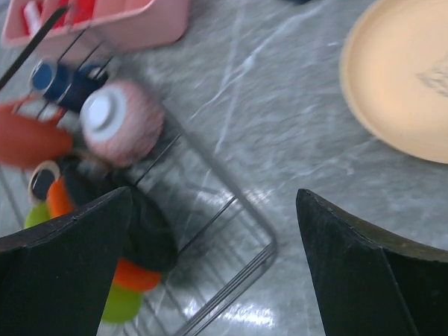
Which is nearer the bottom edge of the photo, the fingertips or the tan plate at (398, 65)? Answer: The fingertips.
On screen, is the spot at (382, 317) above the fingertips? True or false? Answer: False.
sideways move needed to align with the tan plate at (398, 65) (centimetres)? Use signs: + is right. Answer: 18.6
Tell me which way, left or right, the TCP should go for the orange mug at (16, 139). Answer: left
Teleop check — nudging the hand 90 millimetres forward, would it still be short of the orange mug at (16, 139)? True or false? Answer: True.
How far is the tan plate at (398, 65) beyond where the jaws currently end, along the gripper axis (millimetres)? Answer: 188
